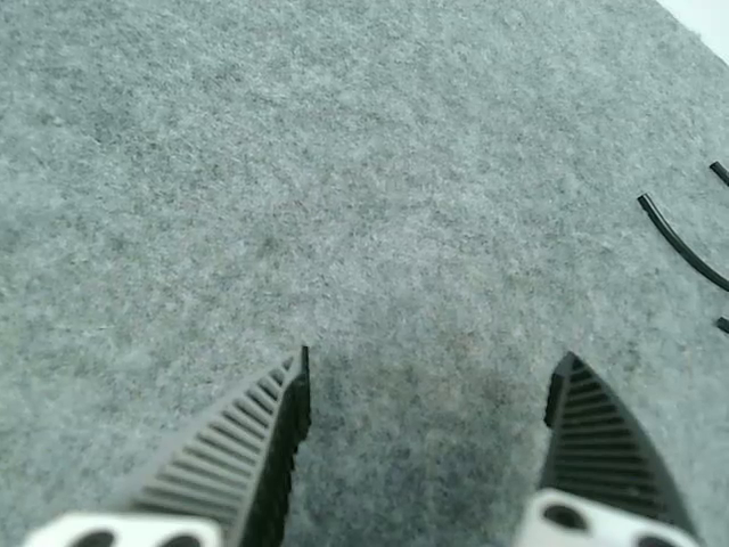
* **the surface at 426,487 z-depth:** 16.8 centimetres
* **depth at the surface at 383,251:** 19.4 centimetres
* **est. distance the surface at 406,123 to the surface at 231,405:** 15.6 centimetres
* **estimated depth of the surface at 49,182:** 15.9 centimetres
